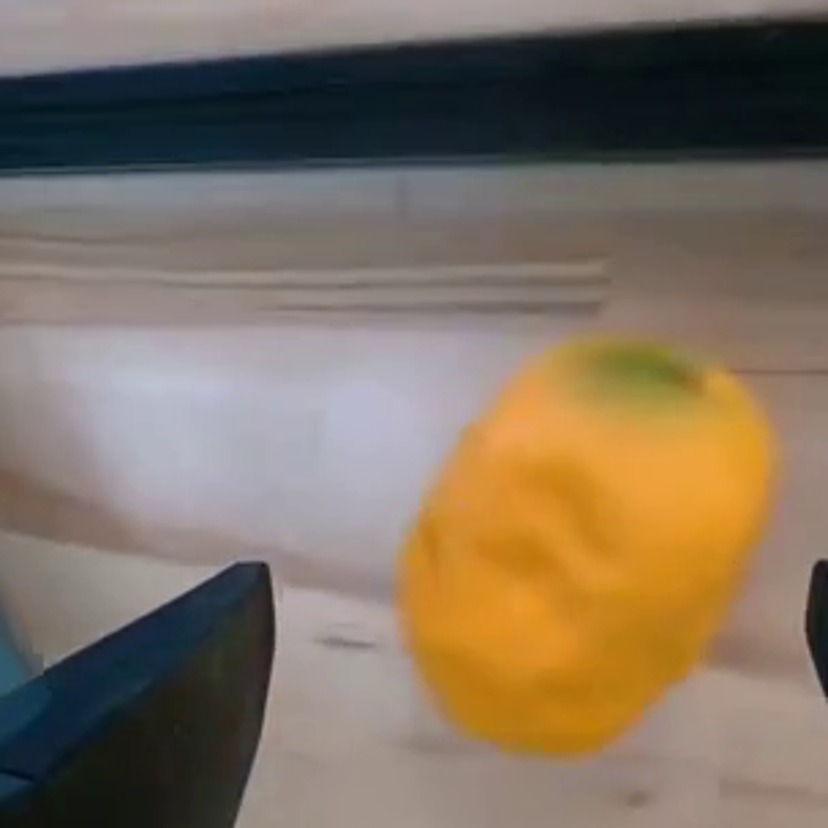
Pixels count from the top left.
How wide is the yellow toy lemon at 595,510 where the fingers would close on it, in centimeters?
5.0
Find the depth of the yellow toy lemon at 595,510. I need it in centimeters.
12.9
